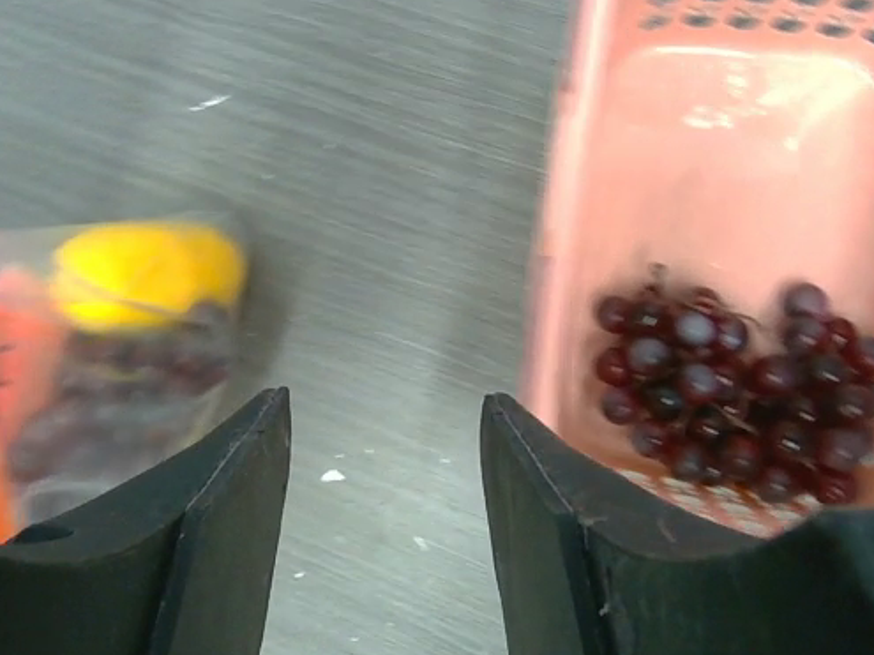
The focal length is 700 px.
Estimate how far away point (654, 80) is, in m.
0.38
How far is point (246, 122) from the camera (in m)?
0.42
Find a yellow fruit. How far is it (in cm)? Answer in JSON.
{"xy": [129, 272], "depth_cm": 32.4}
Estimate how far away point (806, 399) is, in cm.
33.3
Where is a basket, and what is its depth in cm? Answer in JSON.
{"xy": [761, 110], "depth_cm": 37.2}
